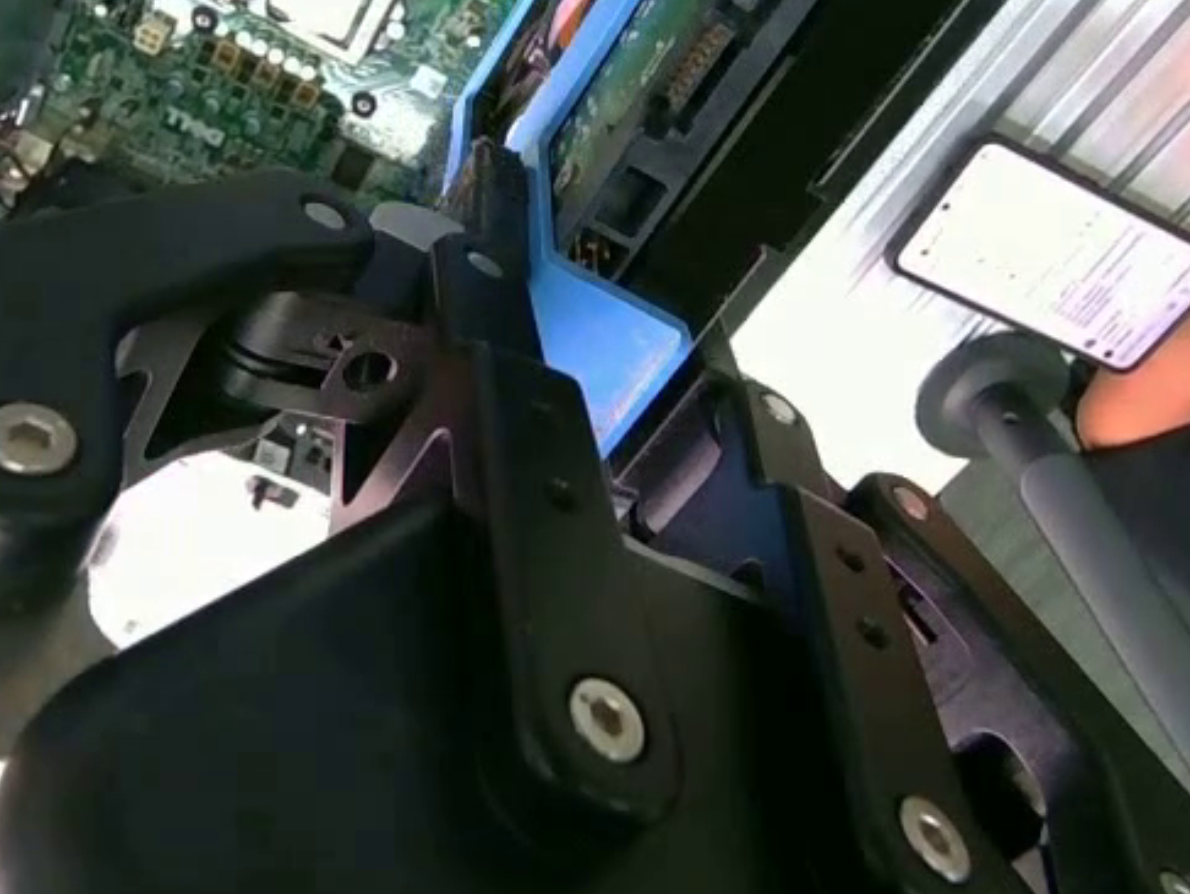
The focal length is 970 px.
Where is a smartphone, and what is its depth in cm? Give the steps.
Position in the image: (1014, 236)
Endpoints: (1024, 327), (1094, 187)
Apparent size = sqrt((1094 - 1024)^2 + (327 - 187)^2) = 157 px
Actual size: about 7.7 cm
Distance from the camera = focal length * actual size / apparent size = 970 * 7.7 / 157 = 47.6 cm
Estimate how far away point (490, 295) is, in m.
0.11
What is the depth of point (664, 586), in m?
0.09
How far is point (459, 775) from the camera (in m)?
0.07
